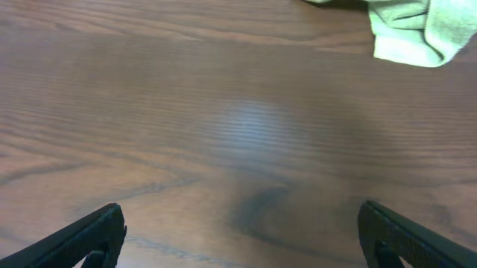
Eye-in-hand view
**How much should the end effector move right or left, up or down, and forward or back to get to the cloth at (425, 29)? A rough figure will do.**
The gripper-frame move from the fingertips to the cloth at (425, 29) is 23 centimetres right, 7 centimetres up and 25 centimetres forward.

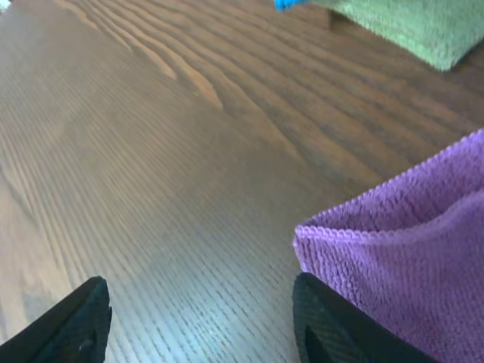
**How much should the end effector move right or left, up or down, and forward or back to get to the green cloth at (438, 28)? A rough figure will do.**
The gripper-frame move from the fingertips to the green cloth at (438, 28) is 12 centimetres right, 7 centimetres up and 10 centimetres forward.

